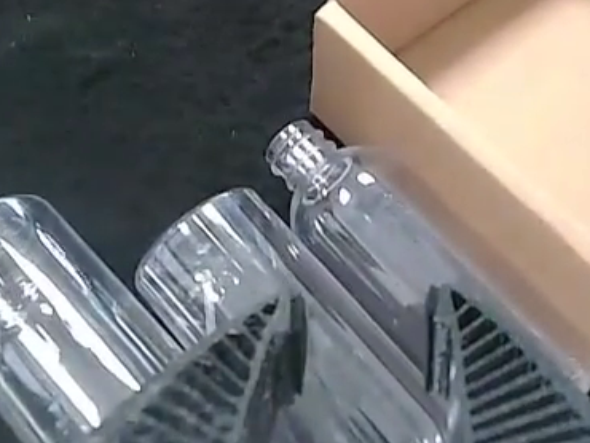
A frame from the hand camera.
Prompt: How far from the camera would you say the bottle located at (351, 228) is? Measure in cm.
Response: 21.3 cm

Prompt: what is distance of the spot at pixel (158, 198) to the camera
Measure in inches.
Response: 9.7 in

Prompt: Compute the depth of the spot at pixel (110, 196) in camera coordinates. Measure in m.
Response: 0.246 m

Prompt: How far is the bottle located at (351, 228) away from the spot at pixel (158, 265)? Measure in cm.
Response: 5.6 cm

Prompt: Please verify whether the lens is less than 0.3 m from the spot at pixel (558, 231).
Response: yes

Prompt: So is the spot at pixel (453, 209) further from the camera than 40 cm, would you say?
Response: no

